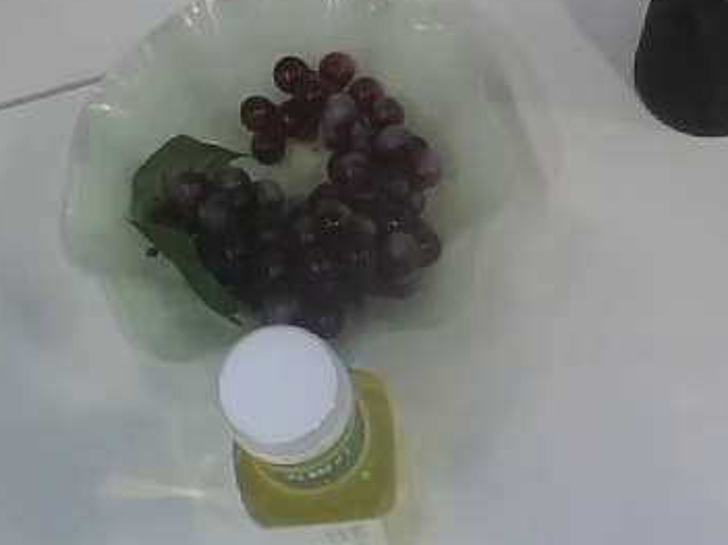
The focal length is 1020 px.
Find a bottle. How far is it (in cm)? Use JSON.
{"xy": [318, 473], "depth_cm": 33.5}
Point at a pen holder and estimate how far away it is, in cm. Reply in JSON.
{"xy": [714, 61], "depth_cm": 48.6}
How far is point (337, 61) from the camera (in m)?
0.54
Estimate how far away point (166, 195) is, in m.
0.49
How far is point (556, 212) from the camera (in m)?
0.54
